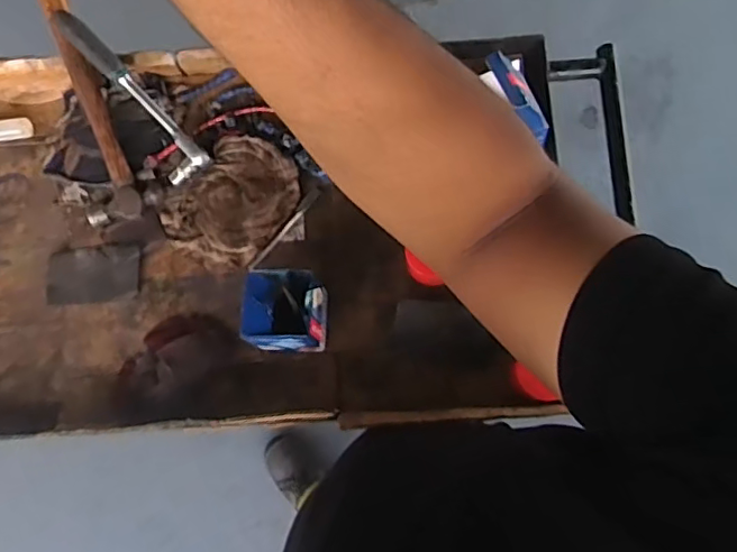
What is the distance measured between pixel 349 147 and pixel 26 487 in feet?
5.555

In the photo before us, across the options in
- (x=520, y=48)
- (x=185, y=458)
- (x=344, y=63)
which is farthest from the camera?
(x=185, y=458)

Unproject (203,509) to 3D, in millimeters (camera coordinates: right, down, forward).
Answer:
(-412, 589, 1615)

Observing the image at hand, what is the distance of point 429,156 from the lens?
0.301m

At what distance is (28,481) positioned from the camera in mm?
1651

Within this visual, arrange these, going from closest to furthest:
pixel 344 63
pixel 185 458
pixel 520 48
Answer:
pixel 344 63 → pixel 520 48 → pixel 185 458

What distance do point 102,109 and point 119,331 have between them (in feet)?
0.890

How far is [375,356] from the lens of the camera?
760 millimetres

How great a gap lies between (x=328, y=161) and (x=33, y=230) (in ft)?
2.114

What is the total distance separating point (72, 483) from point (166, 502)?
247 mm

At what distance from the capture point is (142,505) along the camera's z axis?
166.0 cm

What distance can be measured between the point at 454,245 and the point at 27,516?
1701mm

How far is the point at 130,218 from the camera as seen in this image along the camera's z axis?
0.789 m

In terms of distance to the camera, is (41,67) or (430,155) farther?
(41,67)

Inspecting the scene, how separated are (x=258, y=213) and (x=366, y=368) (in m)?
0.234

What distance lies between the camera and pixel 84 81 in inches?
30.90

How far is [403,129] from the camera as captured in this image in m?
0.296

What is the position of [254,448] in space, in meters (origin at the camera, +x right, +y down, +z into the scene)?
(-0.274, 0.417, 1.545)

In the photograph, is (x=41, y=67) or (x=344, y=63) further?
(x=41, y=67)

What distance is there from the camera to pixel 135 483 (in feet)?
5.449

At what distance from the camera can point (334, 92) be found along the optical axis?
0.283 meters

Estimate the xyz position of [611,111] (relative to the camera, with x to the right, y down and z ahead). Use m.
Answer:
(0.309, -0.209, 0.783)
